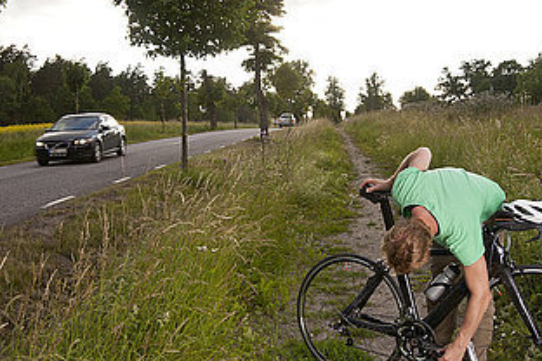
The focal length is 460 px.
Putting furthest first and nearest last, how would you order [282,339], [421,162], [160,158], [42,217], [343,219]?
[160,158] > [343,219] > [42,217] > [282,339] > [421,162]

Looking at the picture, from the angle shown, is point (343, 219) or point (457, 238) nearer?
point (457, 238)

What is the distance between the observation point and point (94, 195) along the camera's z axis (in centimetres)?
860

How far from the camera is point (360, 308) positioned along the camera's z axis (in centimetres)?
378

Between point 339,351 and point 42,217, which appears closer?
point 339,351

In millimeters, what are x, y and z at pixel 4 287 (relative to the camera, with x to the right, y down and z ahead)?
(-2229, 873, 3951)

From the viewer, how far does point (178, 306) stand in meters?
3.23

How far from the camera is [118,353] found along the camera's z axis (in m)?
2.62

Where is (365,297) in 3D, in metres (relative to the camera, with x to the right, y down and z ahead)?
(0.73, 0.89, 3.72)

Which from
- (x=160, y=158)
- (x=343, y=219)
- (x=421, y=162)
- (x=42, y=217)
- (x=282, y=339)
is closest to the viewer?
(x=421, y=162)

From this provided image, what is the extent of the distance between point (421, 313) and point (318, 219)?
3.41 meters

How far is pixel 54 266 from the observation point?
14.7 feet

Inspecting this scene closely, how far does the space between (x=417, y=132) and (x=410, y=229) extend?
1197 centimetres

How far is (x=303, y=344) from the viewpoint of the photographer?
12.8ft

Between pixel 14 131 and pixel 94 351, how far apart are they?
91.8ft

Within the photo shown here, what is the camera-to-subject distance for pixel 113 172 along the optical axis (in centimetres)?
1232

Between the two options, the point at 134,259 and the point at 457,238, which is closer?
the point at 457,238

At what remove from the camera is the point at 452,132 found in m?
11.6

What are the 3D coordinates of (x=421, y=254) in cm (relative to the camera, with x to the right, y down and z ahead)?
(85, 41, 272)

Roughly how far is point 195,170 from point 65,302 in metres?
6.75

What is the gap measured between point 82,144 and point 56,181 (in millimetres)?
4174

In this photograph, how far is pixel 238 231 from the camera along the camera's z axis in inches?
191

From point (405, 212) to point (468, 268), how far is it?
0.47 m
